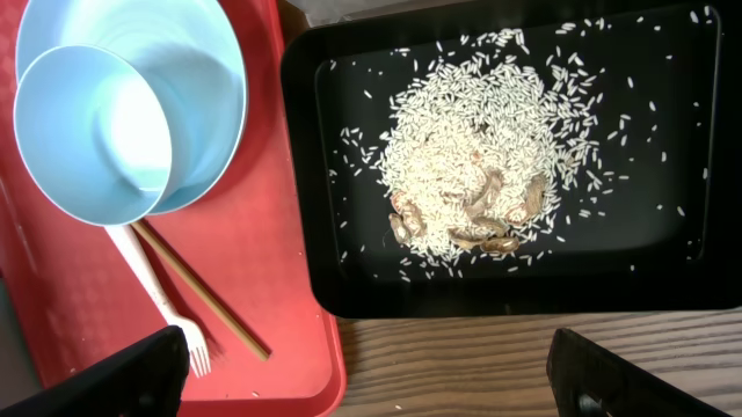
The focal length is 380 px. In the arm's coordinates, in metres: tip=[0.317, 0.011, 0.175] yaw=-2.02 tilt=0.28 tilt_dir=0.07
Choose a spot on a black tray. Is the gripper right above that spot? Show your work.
Black tray: pixel (645, 258)
Spot straight below the gripper: (403, 210)
Offset right in the picture ≈ 0.164 m
Offset up in the picture ≈ -0.029 m
Picture right, in the arm's axes = (cos(yaw), sin(yaw)) = (cos(-2.02), sin(-2.02)) = (-0.434, -0.901)
Picture up, in the arm's axes = (-sin(yaw), cos(yaw)) = (0.901, -0.434)
Move = offset right * picture right + offset up * picture up = 0.164 * (-0.434, -0.901) + (-0.029) * (0.901, -0.434) = (-0.097, -0.135) m
Target = tip + move = (0.317, 0.011) + (-0.097, -0.135) = (0.220, -0.124) m
Length of the move = sqrt((-0.097)^2 + (-0.135)^2) = 0.166 m
Lined up (within 0.02 m)? 0.166 >= 0.02, so no
